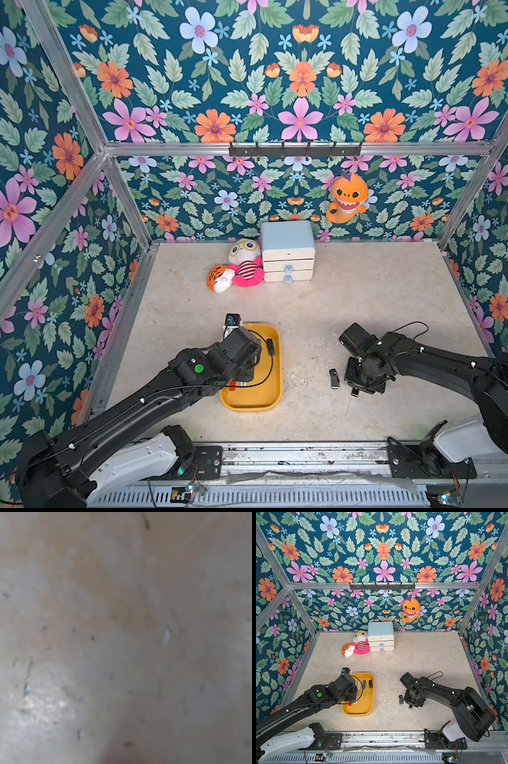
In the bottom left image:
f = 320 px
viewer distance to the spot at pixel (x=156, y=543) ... 6 centimetres
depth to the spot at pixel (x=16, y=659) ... 7 centimetres
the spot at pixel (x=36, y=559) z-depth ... 6 centimetres
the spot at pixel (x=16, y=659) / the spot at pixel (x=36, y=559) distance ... 2 centimetres
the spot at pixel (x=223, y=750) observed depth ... 8 centimetres
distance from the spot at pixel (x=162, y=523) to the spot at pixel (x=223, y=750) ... 5 centimetres
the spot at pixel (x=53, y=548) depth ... 6 centimetres
